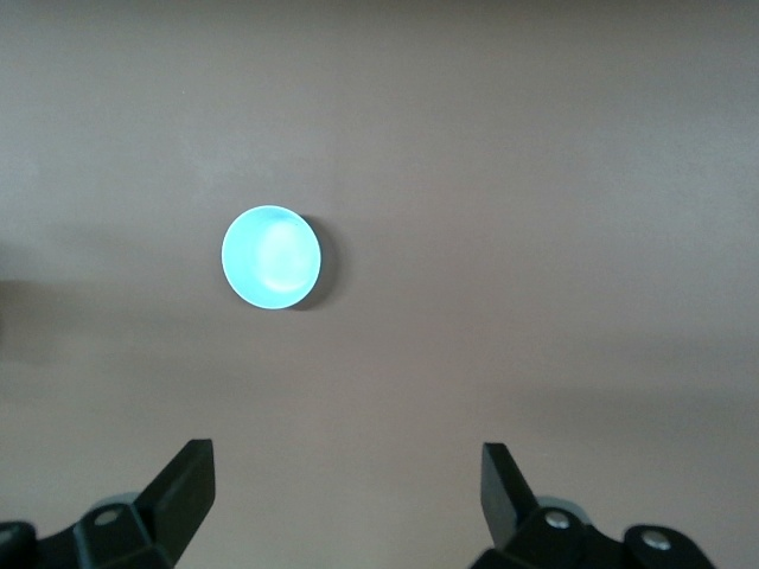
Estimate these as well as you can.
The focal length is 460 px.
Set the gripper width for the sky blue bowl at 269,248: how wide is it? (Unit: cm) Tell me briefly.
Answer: The real width of the sky blue bowl at 269,248 is roughly 11.6 centimetres.
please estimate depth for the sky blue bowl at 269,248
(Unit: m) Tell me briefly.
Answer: The depth of the sky blue bowl at 269,248 is 0.565 metres.
